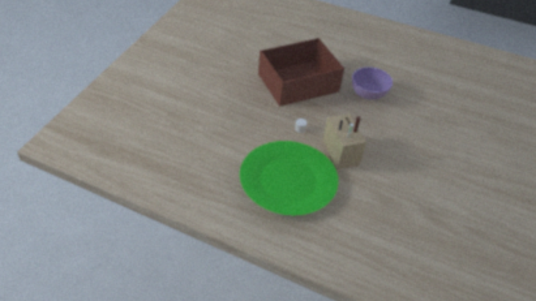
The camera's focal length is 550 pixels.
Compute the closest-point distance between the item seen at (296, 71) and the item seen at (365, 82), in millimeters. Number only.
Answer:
22
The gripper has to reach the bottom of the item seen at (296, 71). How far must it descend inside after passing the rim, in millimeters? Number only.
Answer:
66
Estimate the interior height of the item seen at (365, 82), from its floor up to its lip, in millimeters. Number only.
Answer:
34
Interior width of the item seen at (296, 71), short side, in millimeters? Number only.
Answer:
118
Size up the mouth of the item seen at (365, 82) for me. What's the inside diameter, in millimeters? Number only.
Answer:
86
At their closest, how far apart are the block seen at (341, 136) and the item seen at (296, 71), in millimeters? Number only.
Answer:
127
